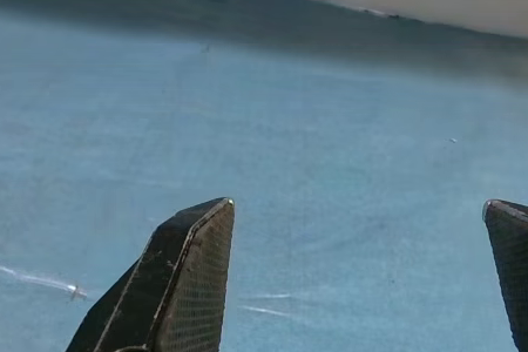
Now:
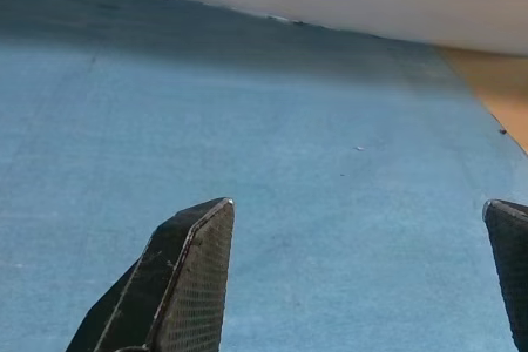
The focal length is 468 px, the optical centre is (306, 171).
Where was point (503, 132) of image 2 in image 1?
out of view
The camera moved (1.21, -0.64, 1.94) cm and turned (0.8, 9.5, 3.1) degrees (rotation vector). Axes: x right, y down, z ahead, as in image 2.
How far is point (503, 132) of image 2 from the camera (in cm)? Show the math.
Match in image 1: out of view, so can't triangulate
Depth ≈ 46.5 cm
